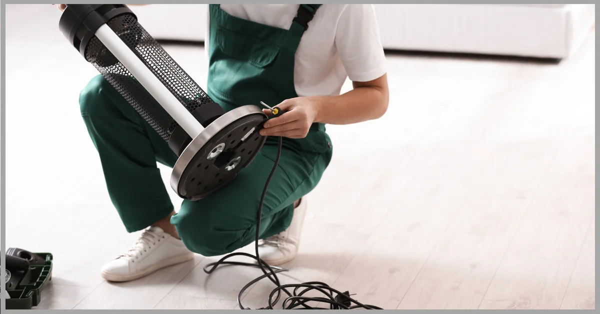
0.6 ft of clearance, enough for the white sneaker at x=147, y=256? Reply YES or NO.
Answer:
YES
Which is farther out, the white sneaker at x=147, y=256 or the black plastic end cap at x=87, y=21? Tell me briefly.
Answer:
The white sneaker sits farther back.
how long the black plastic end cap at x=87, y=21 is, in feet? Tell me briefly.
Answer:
I'd guess 0.6 ft.
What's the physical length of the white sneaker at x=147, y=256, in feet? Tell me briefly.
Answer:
Around 0.9 ft long.
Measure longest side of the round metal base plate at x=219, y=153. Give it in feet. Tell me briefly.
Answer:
It measures roughly 1.1 ft.
